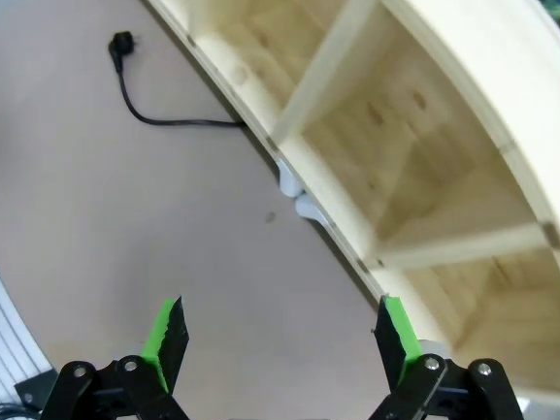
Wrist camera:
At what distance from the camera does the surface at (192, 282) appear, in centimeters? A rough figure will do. Roughly 43 centimeters from the viewpoint.
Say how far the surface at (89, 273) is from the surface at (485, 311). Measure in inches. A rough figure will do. Looks like 22 inches.
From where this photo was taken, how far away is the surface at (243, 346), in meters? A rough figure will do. Roughly 0.43 meters from the viewpoint.
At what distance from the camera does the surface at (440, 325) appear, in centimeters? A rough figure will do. Maybe 43 centimeters.
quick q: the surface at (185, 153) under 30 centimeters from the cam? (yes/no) no
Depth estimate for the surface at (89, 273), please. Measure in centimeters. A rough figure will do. The camera is 39 centimeters from the surface at (89, 273).
